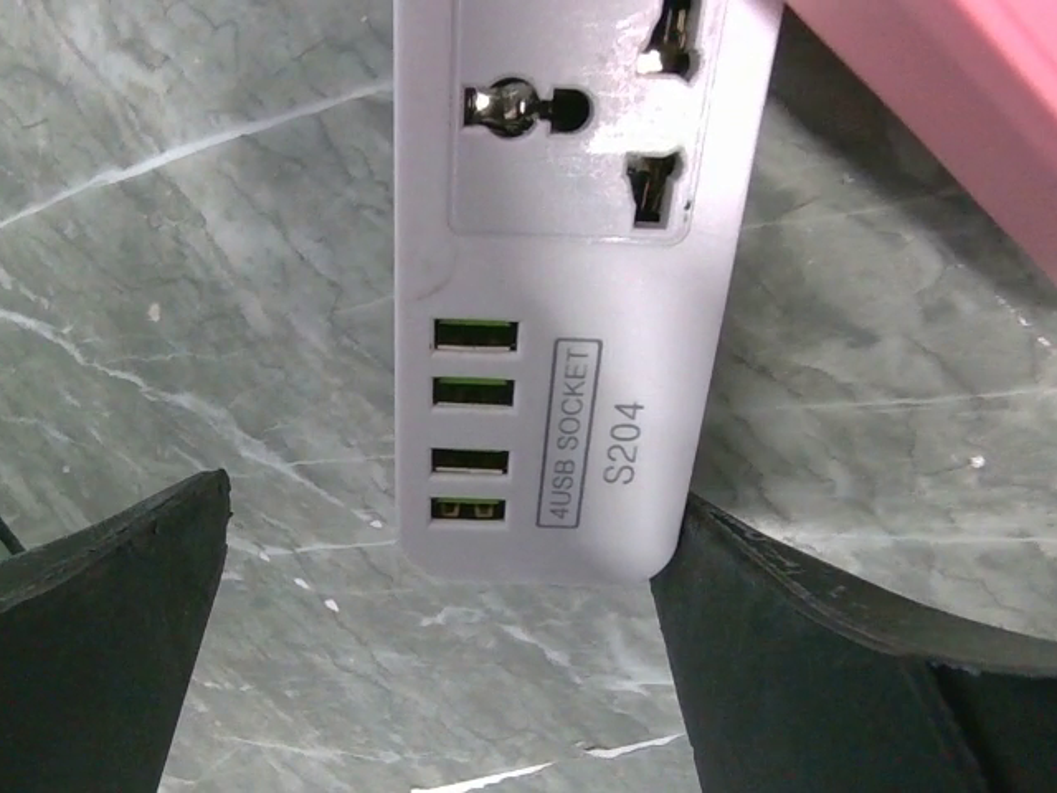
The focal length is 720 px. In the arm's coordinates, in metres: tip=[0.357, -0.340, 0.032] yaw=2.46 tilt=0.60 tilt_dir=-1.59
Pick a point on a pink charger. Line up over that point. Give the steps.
Pink charger: pixel (1023, 81)
Spot straight below the gripper: (469, 446)
Gap right in the image ≈ 0.076 m
Gap up in the image ≈ 0.078 m
Image right, in the arm's axes = (cos(yaw), sin(yaw)) = (cos(2.46), sin(2.46)) = (-0.777, 0.630)
Image up, in the arm's axes = (-sin(yaw), cos(yaw)) = (-0.630, -0.777)
Move = gap right * image right + gap up * image up = 0.076 * (-0.777, 0.630) + 0.078 * (-0.630, -0.777) = (-0.108, -0.013) m
Goal = tip + move = (0.357, -0.340) + (-0.108, -0.013) = (0.249, -0.353) m
Length of the move = sqrt((-0.108)^2 + (-0.013)^2) = 0.109 m
Lined up to begin with (within 0.02 m)? 0.109 >= 0.02, so no
